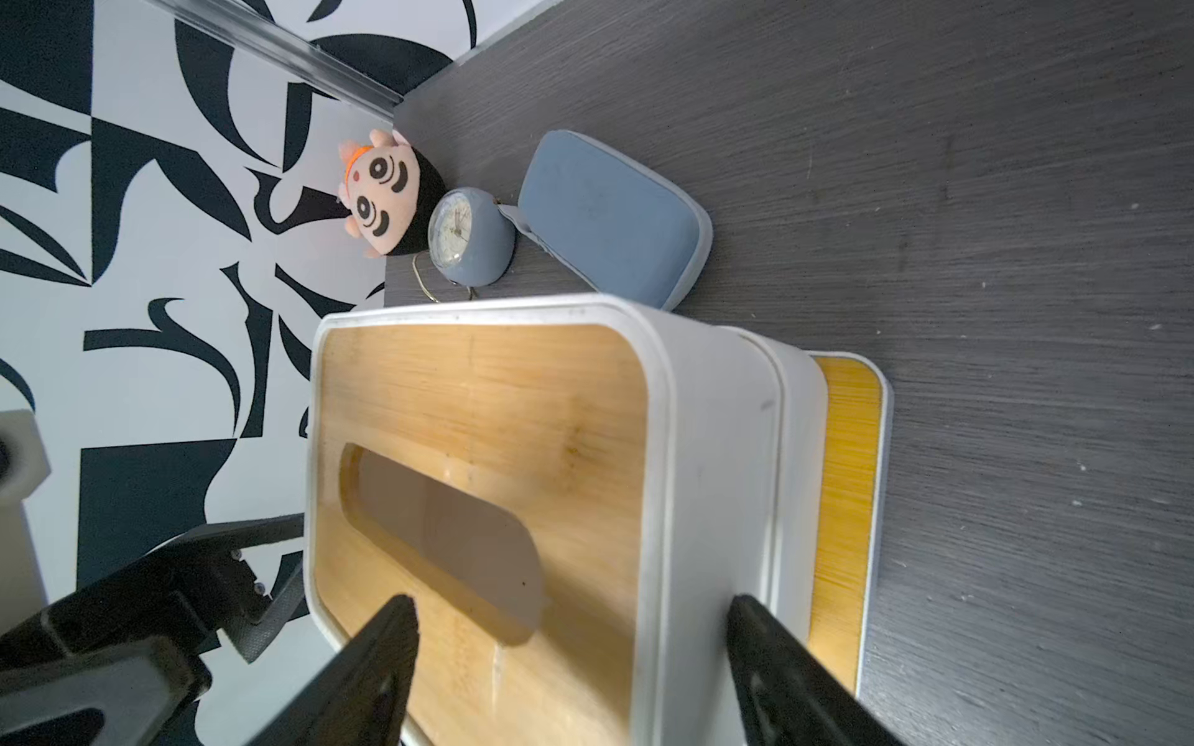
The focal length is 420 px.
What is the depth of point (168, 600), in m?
0.187
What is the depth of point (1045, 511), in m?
0.185
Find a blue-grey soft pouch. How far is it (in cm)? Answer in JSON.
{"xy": [606, 219], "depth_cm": 29.8}
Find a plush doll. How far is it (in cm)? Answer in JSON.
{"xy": [382, 187], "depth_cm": 43.5}
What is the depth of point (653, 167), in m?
0.320
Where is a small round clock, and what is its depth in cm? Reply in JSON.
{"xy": [469, 235], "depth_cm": 38.6}
